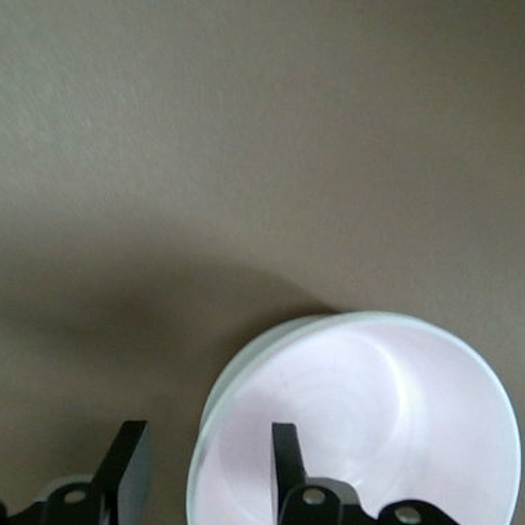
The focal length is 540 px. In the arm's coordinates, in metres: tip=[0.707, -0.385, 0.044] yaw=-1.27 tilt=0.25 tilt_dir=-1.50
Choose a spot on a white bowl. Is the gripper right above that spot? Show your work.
White bowl: at (402, 416)
Spot straight below the gripper: (203, 439)
Error right in the image ≈ 0.085 m
Error up in the image ≈ -0.014 m (measured parallel to the ground, though from here the point appears above the landing spot)
Image right, in the arm's axes = (cos(yaw), sin(yaw)) = (cos(-1.27), sin(-1.27)) = (0.296, -0.955)
Image up, in the arm's axes = (-sin(yaw), cos(yaw)) = (0.955, 0.296)
Move = error right * image right + error up * image up = 0.085 * (0.296, -0.955) + (-0.014) * (0.955, 0.296) = (0.012, -0.085) m
Target = tip + move = (0.707, -0.385) + (0.012, -0.085) = (0.719, -0.470) m
Distance to move = sqrt(0.012^2 + (-0.085)^2) = 0.086 m
Lined up (within 0.02 m)? 0.086 >= 0.02, so no
